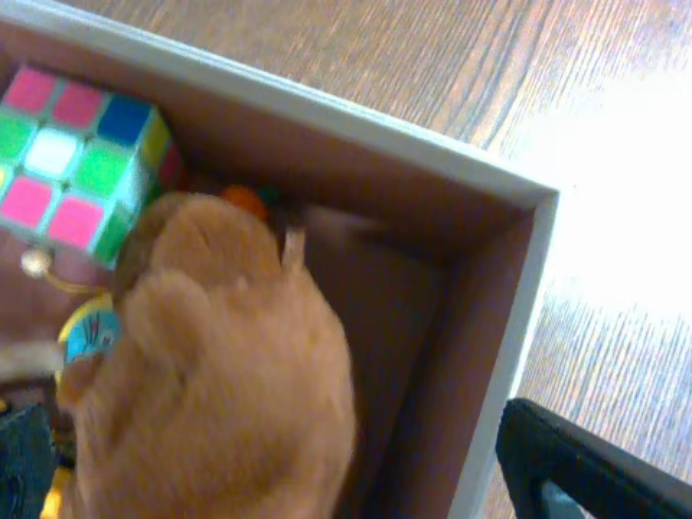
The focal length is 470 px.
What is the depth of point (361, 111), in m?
0.125
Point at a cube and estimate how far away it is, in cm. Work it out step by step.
Pixel: (72, 163)
Edges: (39, 244), (107, 93)
Span in pixels = sqrt((107 - 39)^2 + (244 - 93)^2) = 166 px
Real span ≈ 5.6 cm
Depth = focal length * real span / span in pixels = 470 * 5.6 / 166 = 15.9 cm
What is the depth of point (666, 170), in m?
0.209
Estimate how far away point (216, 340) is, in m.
0.112
